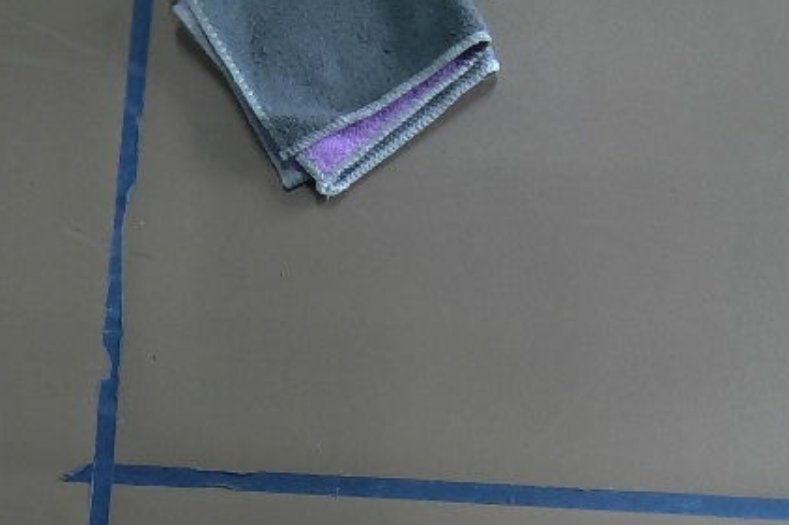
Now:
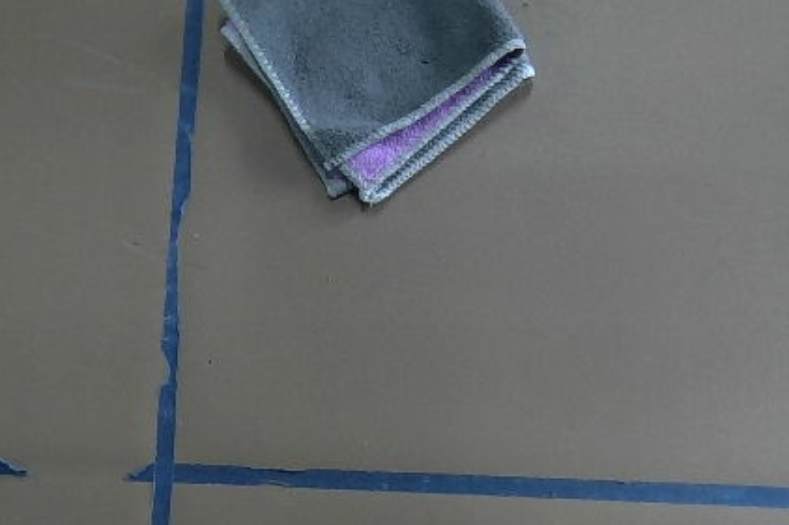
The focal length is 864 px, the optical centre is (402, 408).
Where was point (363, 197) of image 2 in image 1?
[320, 189]
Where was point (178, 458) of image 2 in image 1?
[118, 459]
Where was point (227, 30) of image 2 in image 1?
[179, 9]
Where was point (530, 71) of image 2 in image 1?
[494, 65]
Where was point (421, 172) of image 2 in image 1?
[381, 165]
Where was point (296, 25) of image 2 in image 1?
[252, 7]
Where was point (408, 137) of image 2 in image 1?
[368, 128]
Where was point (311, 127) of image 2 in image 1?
[266, 114]
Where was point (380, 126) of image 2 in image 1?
[339, 115]
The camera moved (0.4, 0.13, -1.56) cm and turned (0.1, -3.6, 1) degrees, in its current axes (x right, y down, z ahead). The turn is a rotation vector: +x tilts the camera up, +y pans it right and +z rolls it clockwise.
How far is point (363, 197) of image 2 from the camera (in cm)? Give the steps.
Match in image 1: (320, 189)
Lens distortion: small
Without the rotation = (320, 189) rotated by (-0.1, 3.6, -1) degrees = (371, 192)
Disparity in x = 371 − 363 = 8 px, too small to triangulate
Depth ≈ 43.2 cm
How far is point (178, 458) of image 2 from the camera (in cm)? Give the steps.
Match in image 1: (118, 459)
Lens distortion: small
Without the rotation = (118, 459) rotated by (-0.1, 3.6, -1) degrees = (178, 464)
Disparity in y = 464 − 458 = 6 px, too small to triangulate
Depth ≈ 44.3 cm
